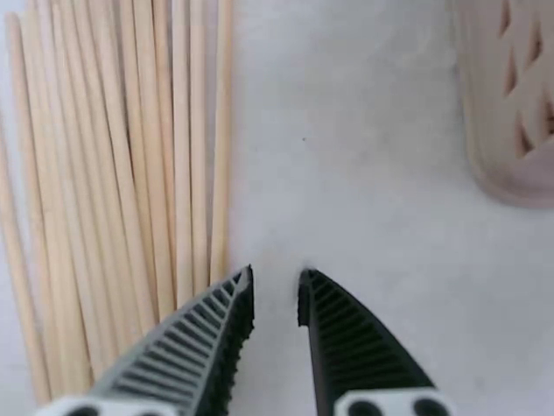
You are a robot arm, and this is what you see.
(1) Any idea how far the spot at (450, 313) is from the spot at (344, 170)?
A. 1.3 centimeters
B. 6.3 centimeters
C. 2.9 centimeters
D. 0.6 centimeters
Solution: B
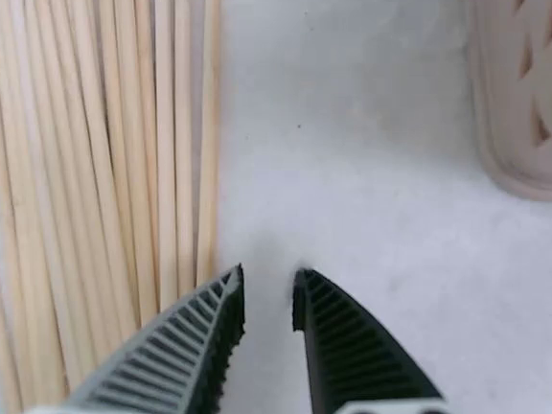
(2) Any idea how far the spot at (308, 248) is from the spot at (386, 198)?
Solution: 3.0 centimeters
